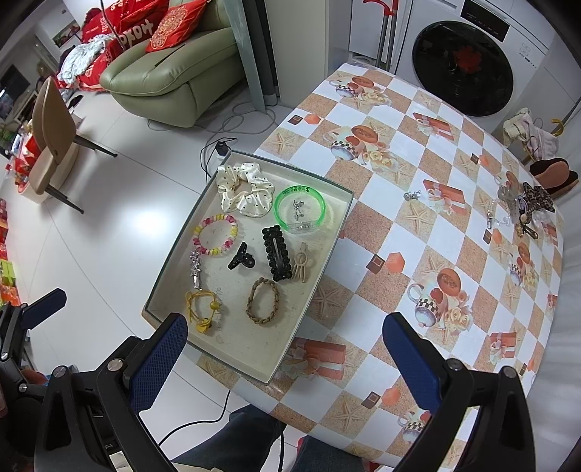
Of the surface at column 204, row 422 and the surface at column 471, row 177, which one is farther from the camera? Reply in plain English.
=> Checking the surface at column 471, row 177 against the surface at column 204, row 422, the farther from the camera turns out to be the surface at column 204, row 422.
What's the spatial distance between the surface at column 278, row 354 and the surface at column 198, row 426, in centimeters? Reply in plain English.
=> The surface at column 278, row 354 and the surface at column 198, row 426 are 88.2 centimetres apart.
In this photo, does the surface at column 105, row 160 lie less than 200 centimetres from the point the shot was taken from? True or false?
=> True.
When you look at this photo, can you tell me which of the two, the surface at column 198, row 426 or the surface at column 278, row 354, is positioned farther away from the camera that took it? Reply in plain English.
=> Given the surface at column 198, row 426 and the surface at column 278, row 354, the farther one from the lens is the surface at column 198, row 426.
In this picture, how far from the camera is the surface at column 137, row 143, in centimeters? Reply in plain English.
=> From where the picture was taken, the surface at column 137, row 143 is about 119.6 centimetres away.
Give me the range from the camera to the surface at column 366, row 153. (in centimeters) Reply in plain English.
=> The estimated depth of the surface at column 366, row 153 from the camera is 38.3 centimetres.
